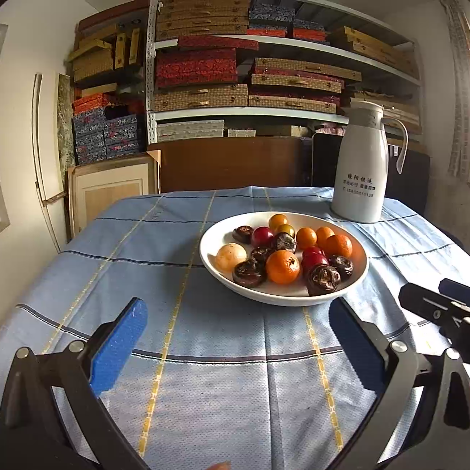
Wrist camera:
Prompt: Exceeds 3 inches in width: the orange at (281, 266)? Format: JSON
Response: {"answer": false}

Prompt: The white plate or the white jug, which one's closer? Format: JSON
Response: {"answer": "white plate"}

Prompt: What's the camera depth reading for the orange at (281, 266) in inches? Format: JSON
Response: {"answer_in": 10.5}

